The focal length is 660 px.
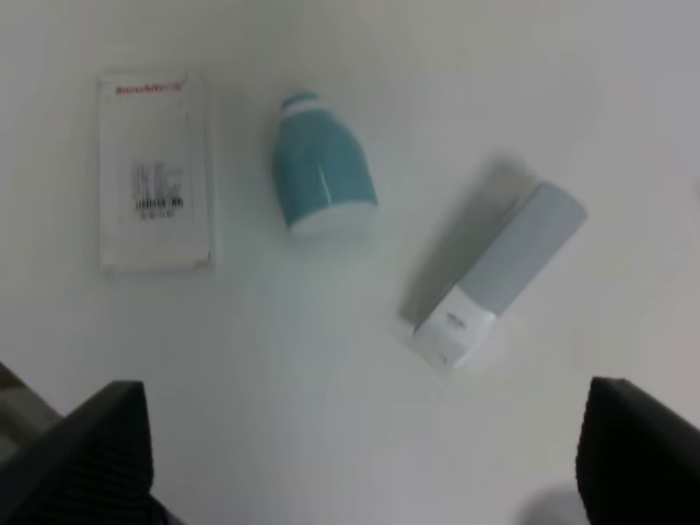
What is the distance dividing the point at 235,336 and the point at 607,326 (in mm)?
263

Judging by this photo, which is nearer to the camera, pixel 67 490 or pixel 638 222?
pixel 67 490

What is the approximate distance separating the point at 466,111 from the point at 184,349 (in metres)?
0.272

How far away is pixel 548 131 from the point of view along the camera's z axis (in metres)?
0.495

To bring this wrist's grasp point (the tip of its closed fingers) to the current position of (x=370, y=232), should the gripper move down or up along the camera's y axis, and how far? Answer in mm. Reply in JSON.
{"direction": "up", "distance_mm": 56}

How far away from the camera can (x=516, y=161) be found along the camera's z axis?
49.1cm

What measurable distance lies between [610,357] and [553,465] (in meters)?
0.085

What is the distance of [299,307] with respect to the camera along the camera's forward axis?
47.3cm

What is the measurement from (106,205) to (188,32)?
0.150m

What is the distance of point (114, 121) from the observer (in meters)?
0.491

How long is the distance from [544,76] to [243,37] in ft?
0.761

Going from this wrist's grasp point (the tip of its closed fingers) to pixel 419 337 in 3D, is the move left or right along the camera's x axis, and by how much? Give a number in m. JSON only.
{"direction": "right", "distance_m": 0.042}

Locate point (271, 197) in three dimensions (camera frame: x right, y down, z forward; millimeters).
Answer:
(-56, -51, 488)

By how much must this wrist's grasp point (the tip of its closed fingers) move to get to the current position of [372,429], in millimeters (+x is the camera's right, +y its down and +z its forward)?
(13, 82, 337)

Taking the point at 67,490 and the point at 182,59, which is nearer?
the point at 67,490

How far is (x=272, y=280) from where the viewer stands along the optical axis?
47.7cm

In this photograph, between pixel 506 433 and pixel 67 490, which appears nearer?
pixel 67 490

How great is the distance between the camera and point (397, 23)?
513mm

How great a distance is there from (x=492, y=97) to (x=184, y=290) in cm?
27.0

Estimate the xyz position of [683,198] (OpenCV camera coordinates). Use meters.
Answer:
(0.244, -0.050, 0.484)

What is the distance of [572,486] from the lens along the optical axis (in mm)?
449

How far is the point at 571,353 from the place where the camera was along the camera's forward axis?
465 millimetres

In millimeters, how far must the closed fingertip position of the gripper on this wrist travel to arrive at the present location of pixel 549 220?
309

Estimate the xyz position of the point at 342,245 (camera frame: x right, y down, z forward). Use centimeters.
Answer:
(-0.3, -1.5, 48.1)

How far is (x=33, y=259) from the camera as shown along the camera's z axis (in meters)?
0.482
